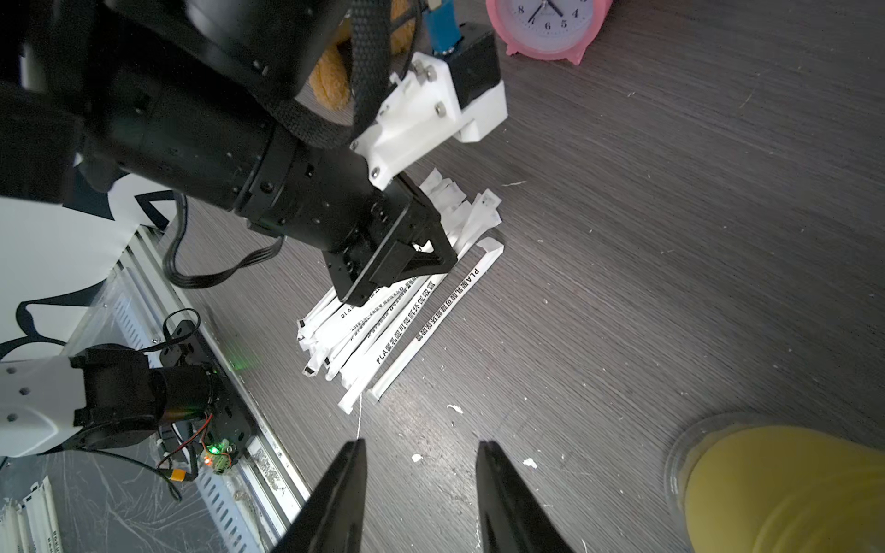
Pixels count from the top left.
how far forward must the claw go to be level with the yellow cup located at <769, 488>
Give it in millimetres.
Estimated 28 mm.
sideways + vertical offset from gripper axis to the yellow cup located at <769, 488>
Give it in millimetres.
Move 160 mm to the right and 59 mm down to align with the yellow cup located at <769, 488>.
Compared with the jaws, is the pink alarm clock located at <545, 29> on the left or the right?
Easy: right.
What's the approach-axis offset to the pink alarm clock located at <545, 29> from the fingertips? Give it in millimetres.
I'd say 286 mm.
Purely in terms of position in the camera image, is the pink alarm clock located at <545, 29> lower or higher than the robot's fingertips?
The pink alarm clock located at <545, 29> is higher in the camera image.
